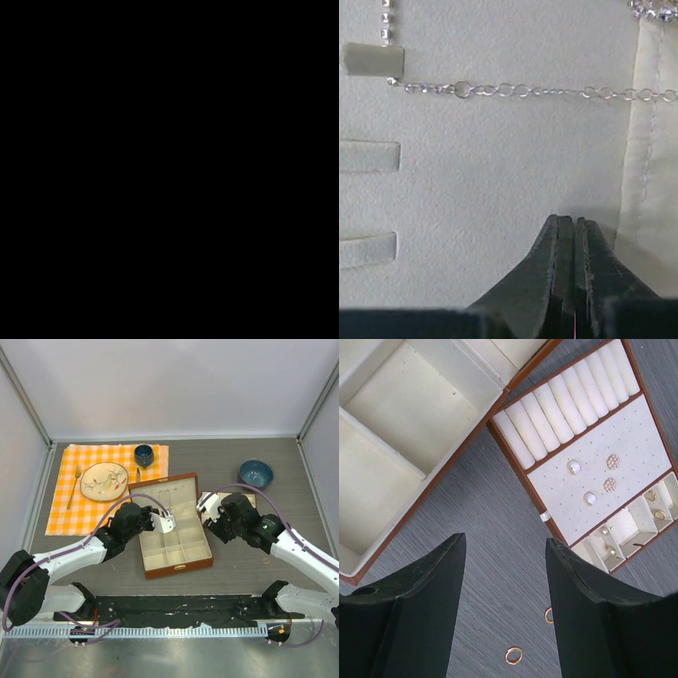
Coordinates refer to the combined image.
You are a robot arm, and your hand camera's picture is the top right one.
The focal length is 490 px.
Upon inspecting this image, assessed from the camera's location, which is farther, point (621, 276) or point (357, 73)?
point (357, 73)

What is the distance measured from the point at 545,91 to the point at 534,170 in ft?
0.081

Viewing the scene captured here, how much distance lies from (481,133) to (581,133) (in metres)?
0.030

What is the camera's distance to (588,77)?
146 mm

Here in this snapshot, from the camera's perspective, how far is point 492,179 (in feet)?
0.497

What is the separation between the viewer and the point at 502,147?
0.491 feet

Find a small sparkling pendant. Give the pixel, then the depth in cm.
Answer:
(662, 2), 14.2 cm

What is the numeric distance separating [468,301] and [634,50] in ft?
0.312

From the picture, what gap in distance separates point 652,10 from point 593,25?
0.019 meters

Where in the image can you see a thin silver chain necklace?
(560,93)

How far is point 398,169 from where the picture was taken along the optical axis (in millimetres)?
149

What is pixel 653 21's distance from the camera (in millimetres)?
144

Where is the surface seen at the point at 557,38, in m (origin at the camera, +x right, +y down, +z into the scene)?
(0.015, -0.039, 0.144)

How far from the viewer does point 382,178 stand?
0.148 m

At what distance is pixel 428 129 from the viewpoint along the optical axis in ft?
0.483

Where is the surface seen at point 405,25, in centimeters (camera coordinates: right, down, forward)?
(-2.9, -4.0, 14.1)

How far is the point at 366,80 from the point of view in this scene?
0.143 m
